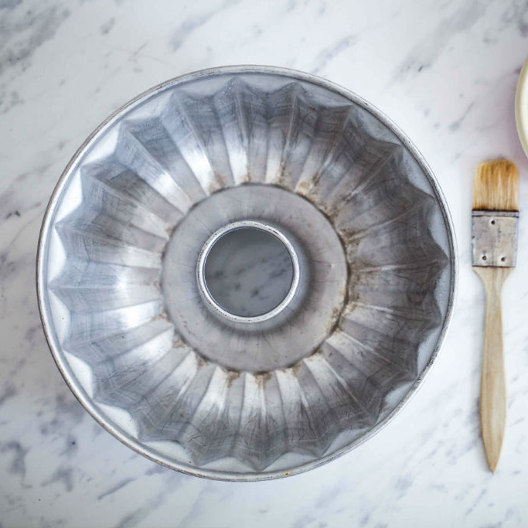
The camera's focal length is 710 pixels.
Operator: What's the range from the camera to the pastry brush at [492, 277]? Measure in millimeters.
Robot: 438 millimeters
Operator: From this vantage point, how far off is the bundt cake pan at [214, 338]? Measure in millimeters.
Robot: 442 millimeters
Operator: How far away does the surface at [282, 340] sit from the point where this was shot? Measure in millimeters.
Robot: 443 millimeters
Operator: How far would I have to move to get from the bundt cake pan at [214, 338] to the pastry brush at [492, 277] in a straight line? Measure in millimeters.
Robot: 178 millimeters
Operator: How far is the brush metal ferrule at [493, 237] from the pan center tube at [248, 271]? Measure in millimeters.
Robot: 155 millimeters
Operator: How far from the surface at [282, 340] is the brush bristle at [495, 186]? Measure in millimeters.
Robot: 164 millimeters
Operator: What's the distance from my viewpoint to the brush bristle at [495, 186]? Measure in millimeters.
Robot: 437 millimeters
